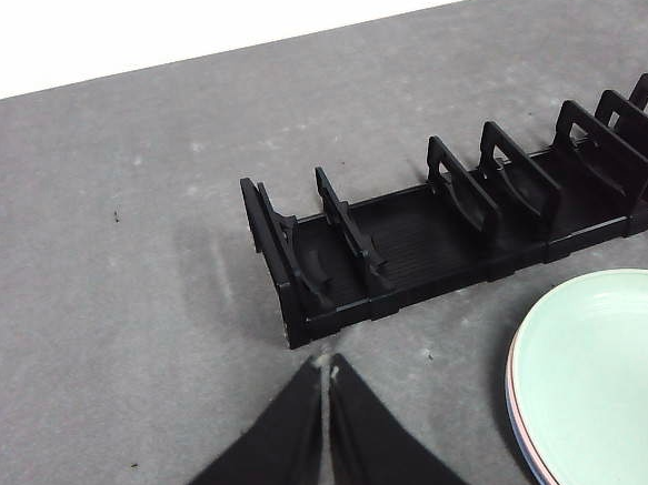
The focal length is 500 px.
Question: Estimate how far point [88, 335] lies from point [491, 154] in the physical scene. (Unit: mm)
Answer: about 382 millimetres

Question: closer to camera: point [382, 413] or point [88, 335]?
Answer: point [382, 413]

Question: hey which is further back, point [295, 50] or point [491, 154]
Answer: point [295, 50]

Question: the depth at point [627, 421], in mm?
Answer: about 331 millimetres

